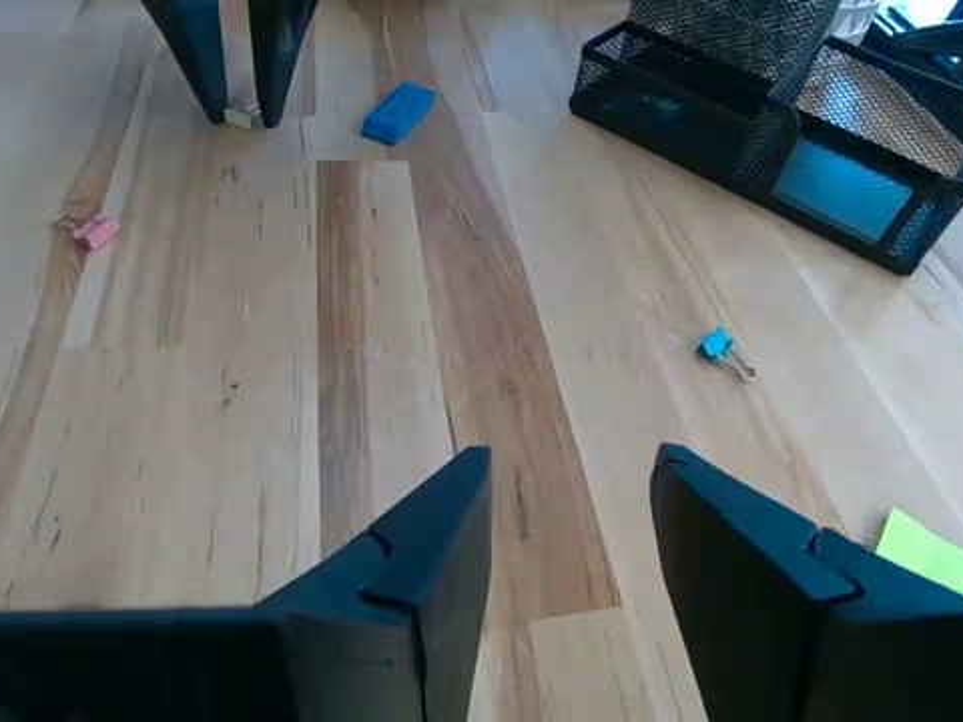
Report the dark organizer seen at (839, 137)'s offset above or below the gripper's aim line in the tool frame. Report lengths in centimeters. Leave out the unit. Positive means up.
+4.5
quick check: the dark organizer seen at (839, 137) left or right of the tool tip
right
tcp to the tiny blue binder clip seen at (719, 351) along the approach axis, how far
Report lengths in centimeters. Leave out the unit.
15.5
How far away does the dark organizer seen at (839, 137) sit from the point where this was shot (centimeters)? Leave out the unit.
39.2
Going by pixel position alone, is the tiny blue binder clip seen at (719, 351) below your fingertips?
no
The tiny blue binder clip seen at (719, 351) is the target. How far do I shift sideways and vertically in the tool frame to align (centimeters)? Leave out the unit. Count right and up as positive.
(+6.9, -3.4)
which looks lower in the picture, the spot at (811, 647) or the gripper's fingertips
the spot at (811, 647)
